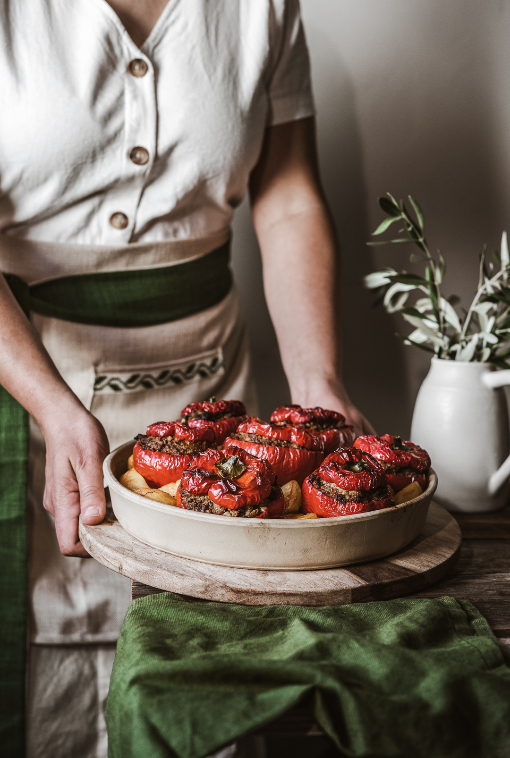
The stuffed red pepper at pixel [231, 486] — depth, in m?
Approx. 0.892 metres
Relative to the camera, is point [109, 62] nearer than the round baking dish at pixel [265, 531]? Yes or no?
No
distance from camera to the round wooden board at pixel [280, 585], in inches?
Approx. 34.7 inches
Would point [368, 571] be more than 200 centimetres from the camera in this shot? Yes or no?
No
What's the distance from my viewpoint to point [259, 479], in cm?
Approx. 89.5 centimetres
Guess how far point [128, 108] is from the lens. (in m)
Approx. 1.255 metres
